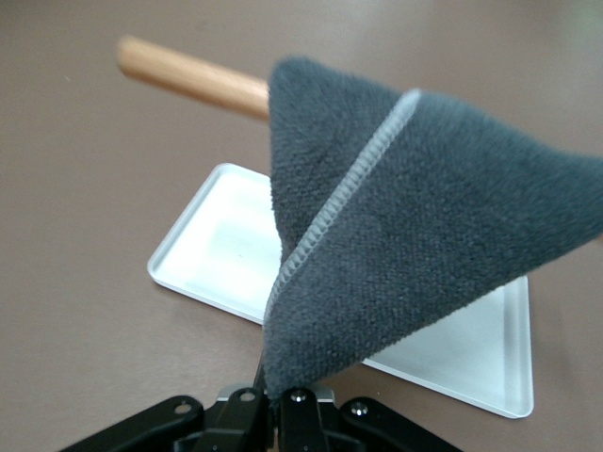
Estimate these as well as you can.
the surface at <40, 342> depth beyond the surface at <377, 118> - 9 centimeters
depth reading for the surface at <125, 156> - 28 centimeters
the surface at <33, 158> z distance from camera - 27 centimeters
the surface at <41, 44> or the surface at <340, 126> in front - the surface at <340, 126>
the surface at <490, 294> depth - 25 centimeters
the surface at <33, 158> ↔ the surface at <490, 294> distance - 34 centimeters
Distance (the surface at <377, 118>, the surface at <340, 126>) - 1 centimeter
